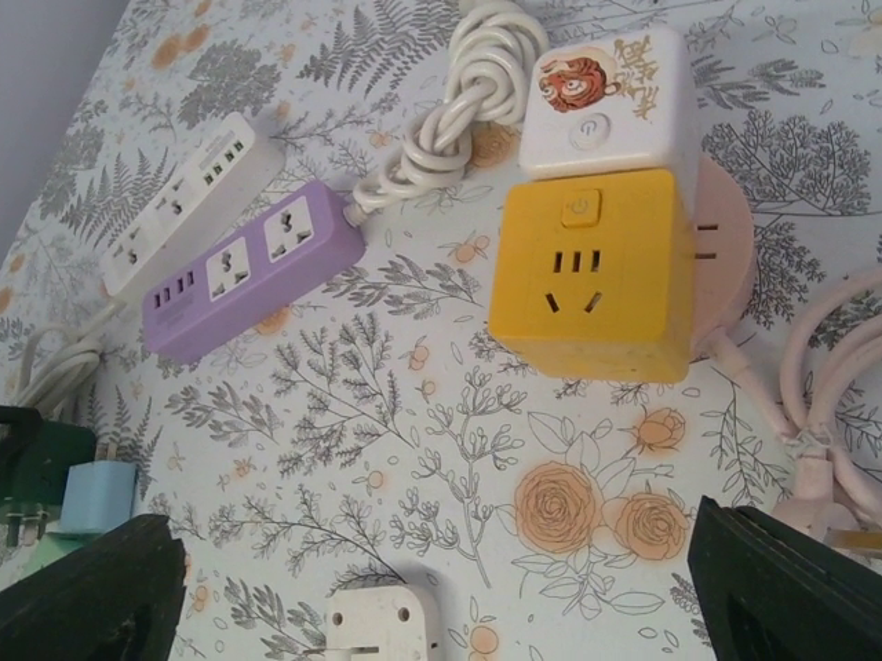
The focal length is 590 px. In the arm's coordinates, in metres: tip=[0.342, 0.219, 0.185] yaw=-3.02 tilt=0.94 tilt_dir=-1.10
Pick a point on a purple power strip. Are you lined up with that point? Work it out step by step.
Purple power strip: at (281, 255)
Where the gripper would land if lowered vertically: (641, 575)
Error right in the image ≈ -0.181 m
Error up in the image ≈ 0.181 m
Image right, in the arm's axes = (cos(yaw), sin(yaw)) = (cos(-3.02), sin(-3.02)) = (-0.993, -0.121)
Image up, in the arm's axes = (-sin(yaw), cos(yaw)) = (0.121, -0.993)
Move = error right × image right + error up × image up = -0.181 × (-0.993, -0.121) + 0.181 × (0.121, -0.993) = (0.202, -0.158) m
Goal = tip + move = (0.342, 0.219) + (0.202, -0.158) = (0.544, 0.061) m
Distance to move = √(0.202² + (-0.158)²) = 0.256 m
Lined up (within 0.02 m)? 0.256 ≥ 0.02, so no
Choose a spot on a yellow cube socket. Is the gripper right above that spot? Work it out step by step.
Yellow cube socket: at (594, 271)
Where the gripper would land if lowered vertically: (641, 575)
Error right in the image ≈ 0.012 m (measured in the arm's xy plane; from this camera angle, the point appears left of the landing spot)
Error up in the image ≈ 0.090 m
Image right, in the arm's axes = (cos(yaw), sin(yaw)) = (cos(-3.02), sin(-3.02)) = (-0.993, -0.121)
Image up, in the arm's axes = (-sin(yaw), cos(yaw)) = (0.121, -0.993)
Move = error right × image right + error up × image up = 0.012 × (-0.993, -0.121) + 0.090 × (0.121, -0.993) = (-0.001, -0.091) m
Goal = tip + move = (0.342, 0.219) + (-0.001, -0.091) = (0.341, 0.128) m
Distance to move = √((-0.001)² + (-0.091)²) = 0.091 m
Lined up (within 0.02 m)? 0.091 ≥ 0.02, so no
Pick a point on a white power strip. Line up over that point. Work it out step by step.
White power strip: at (217, 182)
Where the gripper would land if lowered vertically: (641, 575)
Error right in the image ≈ -0.242 m
Error up in the image ≈ 0.253 m
Image right, in the arm's axes = (cos(yaw), sin(yaw)) = (cos(-3.02), sin(-3.02)) = (-0.993, -0.121)
Image up, in the arm's axes = (-sin(yaw), cos(yaw)) = (0.121, -0.993)
Move = error right × image right + error up × image up = -0.242 × (-0.993, -0.121) + 0.253 × (0.121, -0.993) = (0.271, -0.222) m
Goal = tip + move = (0.342, 0.219) + (0.271, -0.222) = (0.613, -0.003) m
Distance to move = √(0.271² + (-0.222)²) = 0.350 m
Lined up before the move (within 0.02 m)? 0.350 ≥ 0.02, so no
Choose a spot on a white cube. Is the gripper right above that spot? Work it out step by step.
White cube: at (611, 123)
Where the gripper would land if lowered vertically: (641, 575)
Error right in the image ≈ 0.026 m (measured in the arm's xy plane; from this camera angle, the point appears left of the landing spot)
Error up in the image ≈ 0.143 m
Image right, in the arm's axes = (cos(yaw), sin(yaw)) = (cos(-3.02), sin(-3.02)) = (-0.993, -0.121)
Image up, in the arm's axes = (-sin(yaw), cos(yaw)) = (0.121, -0.993)
Move = error right × image right + error up × image up = 0.026 × (-0.993, -0.121) + 0.143 × (0.121, -0.993) = (-0.009, -0.145) m
Goal = tip + move = (0.342, 0.219) + (-0.009, -0.145) = (0.333, 0.074) m
Distance to move = √((-0.009)² + (-0.145)²) = 0.145 m
Lined up (within 0.02 m)? 0.145 ≥ 0.02, so no
